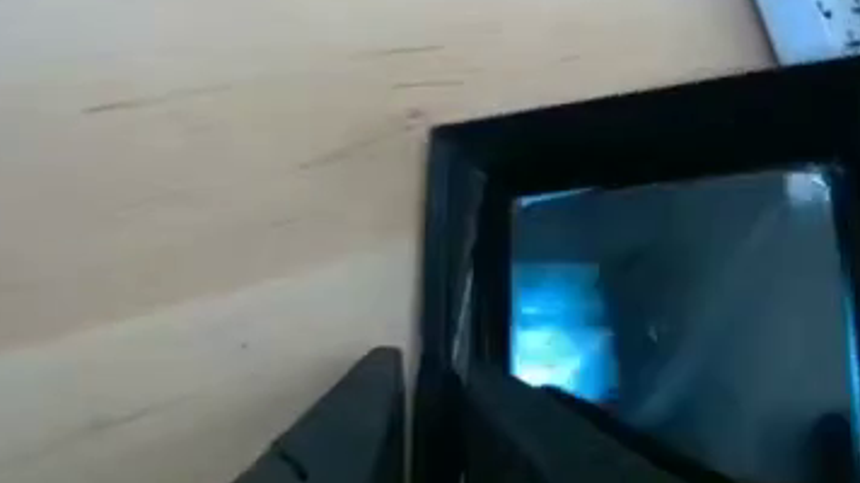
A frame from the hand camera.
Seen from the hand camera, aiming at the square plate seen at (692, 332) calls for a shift up.
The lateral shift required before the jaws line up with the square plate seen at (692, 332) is 0.03 m to the right.
